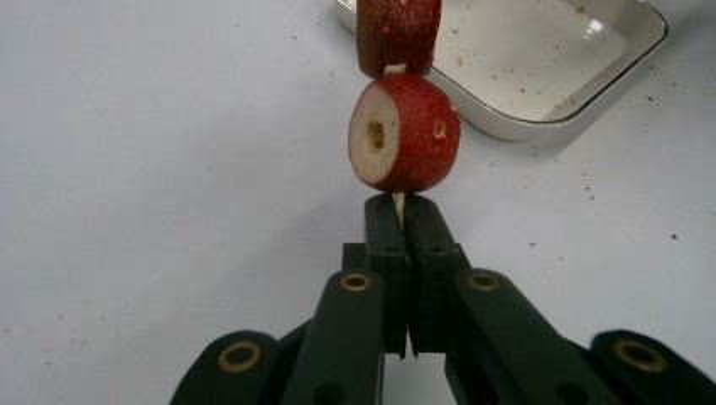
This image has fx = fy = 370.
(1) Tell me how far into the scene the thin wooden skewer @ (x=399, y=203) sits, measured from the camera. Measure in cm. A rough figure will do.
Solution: about 9 centimeters
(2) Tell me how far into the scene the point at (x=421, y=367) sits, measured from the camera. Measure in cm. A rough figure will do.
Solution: about 11 centimeters
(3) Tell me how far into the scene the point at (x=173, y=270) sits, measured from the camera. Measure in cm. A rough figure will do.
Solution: about 12 centimeters
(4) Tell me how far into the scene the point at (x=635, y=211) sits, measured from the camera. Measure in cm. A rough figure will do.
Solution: about 15 centimeters
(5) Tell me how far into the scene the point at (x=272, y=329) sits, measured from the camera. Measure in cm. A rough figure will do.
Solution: about 12 centimeters
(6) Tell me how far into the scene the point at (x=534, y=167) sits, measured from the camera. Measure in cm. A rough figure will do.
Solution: about 16 centimeters
